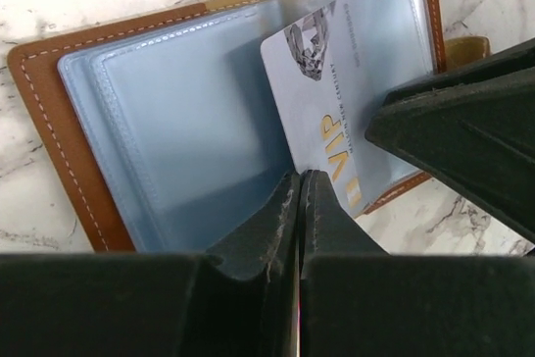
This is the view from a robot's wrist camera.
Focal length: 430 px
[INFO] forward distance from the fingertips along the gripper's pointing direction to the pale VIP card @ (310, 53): 1.3 inches
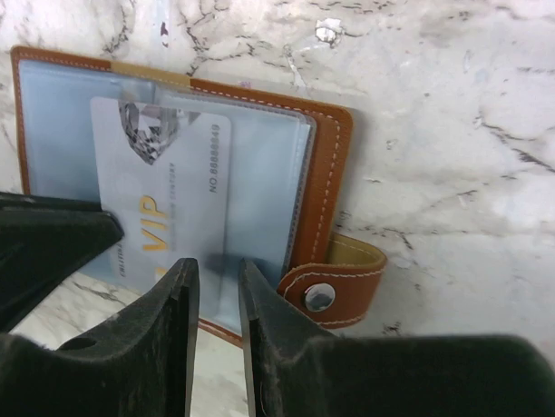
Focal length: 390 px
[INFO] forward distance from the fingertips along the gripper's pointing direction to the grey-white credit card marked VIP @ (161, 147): 1.2 inches
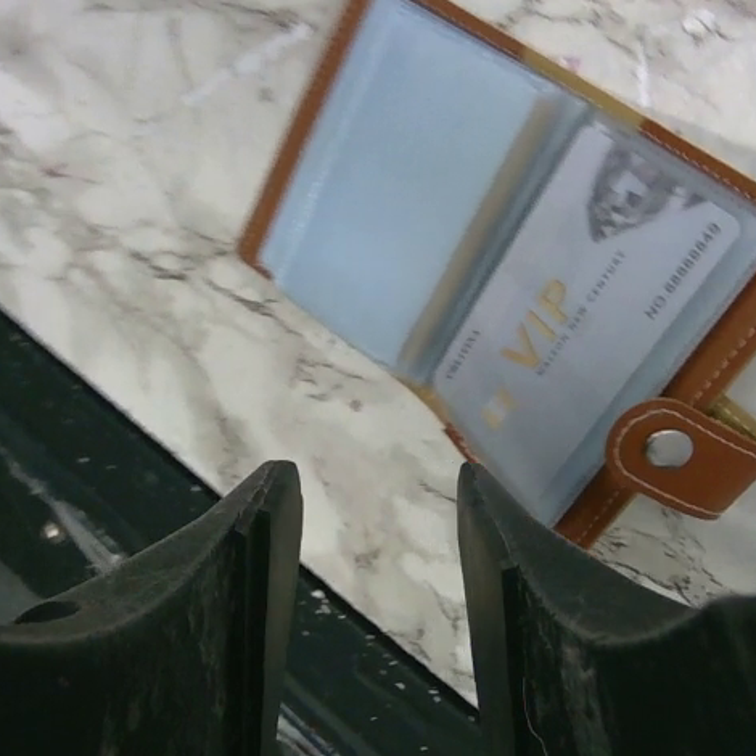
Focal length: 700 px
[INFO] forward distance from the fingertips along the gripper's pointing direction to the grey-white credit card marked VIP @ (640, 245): 2.1 inches
